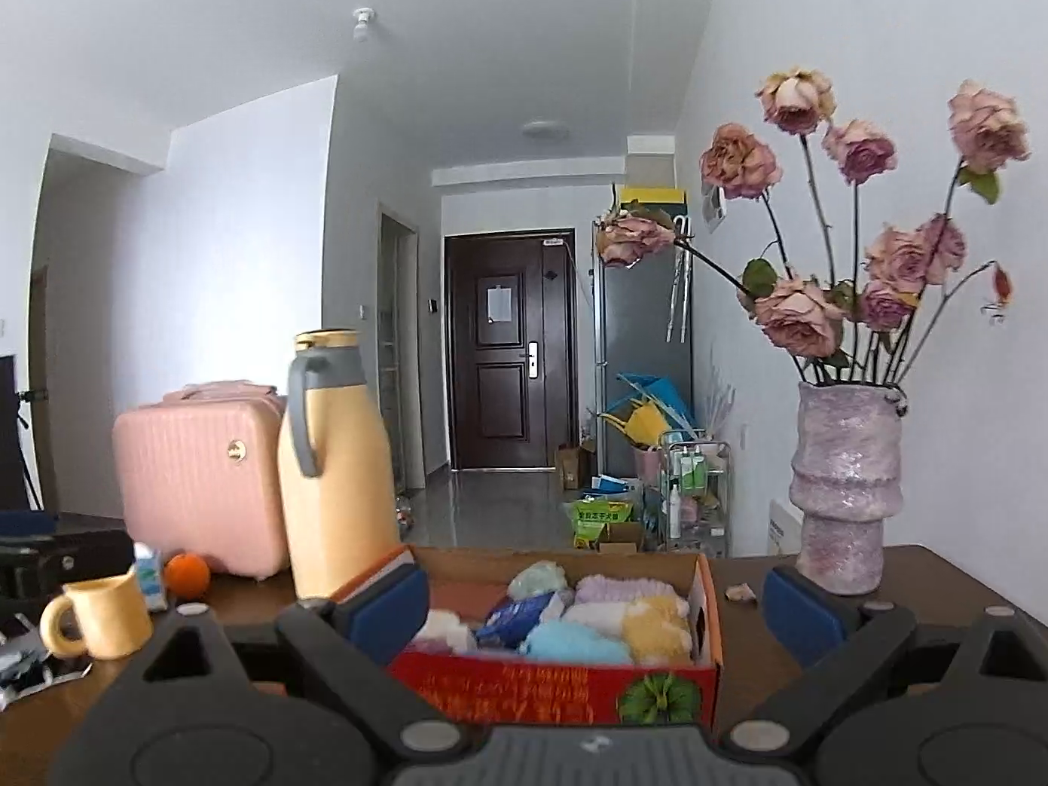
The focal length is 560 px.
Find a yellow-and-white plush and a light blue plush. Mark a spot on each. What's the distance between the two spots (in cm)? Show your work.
Yellow-and-white plush: pixel (657, 622), depth ≈ 44.3 cm
Light blue plush: pixel (570, 643), depth ≈ 40.5 cm
Gap in the image plane ≈ 6.9 cm
Depth gap = 44.3 - 40.5 = 3.8 cm
Straight-line distance = √(gap in the image plane² + depth gap²) = √(6.9² + 3.8²) = 7.9 cm
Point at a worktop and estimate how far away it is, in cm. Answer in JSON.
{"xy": [936, 596], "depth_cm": 55.3}
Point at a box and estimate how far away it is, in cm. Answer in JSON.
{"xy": [555, 686], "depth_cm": 35.6}
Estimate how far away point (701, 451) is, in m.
2.18
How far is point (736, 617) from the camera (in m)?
0.56
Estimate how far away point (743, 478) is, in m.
1.97
